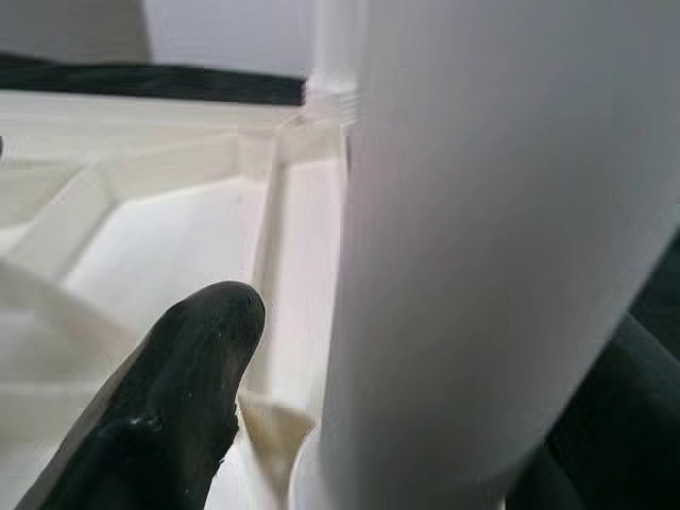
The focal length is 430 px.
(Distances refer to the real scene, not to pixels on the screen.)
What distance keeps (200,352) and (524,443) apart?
1.92 inches

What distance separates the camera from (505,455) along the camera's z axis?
59 mm

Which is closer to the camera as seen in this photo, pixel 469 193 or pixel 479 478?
pixel 469 193

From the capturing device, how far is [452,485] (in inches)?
2.38

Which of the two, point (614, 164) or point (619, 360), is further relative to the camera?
point (619, 360)

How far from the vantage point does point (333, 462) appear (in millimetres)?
68

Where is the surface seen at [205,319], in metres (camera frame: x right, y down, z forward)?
(-0.024, 0.012, 0.076)

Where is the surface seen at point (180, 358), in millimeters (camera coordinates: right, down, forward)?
(-24, 16, 63)

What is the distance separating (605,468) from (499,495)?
1.5cm

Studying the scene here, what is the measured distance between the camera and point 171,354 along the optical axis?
64mm

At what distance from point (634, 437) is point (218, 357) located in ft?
0.195

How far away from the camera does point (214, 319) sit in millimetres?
76

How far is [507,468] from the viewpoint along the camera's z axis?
60 mm

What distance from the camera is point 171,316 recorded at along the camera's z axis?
0.081 metres

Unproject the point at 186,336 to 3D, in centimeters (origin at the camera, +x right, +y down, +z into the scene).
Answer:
(-2.5, 1.4, 6.9)

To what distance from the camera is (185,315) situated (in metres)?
0.079

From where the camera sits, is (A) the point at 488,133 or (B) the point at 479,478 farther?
(B) the point at 479,478

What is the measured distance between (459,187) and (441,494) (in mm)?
47

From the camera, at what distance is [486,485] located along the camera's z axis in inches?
2.39
